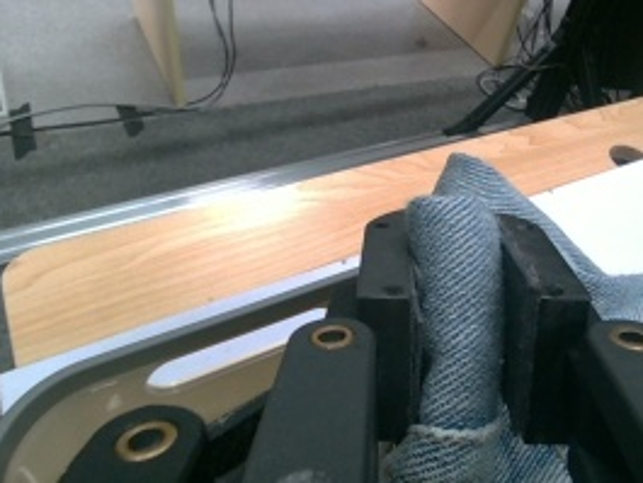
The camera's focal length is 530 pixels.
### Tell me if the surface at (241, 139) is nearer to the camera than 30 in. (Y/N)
N

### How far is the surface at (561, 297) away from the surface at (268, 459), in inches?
1.8

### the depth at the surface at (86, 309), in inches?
13.6

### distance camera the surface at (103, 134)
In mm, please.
1471

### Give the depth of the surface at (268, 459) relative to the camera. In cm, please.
5.3

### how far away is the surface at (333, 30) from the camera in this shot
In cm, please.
195.9

